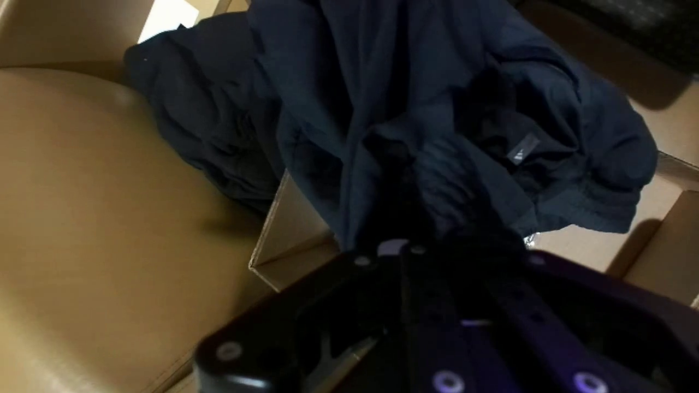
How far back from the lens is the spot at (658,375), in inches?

I'd estimate 3.6 inches.

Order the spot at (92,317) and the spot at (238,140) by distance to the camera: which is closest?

Pretty sure it's the spot at (92,317).

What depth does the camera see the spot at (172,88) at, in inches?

Somewhere near 25.0 inches.

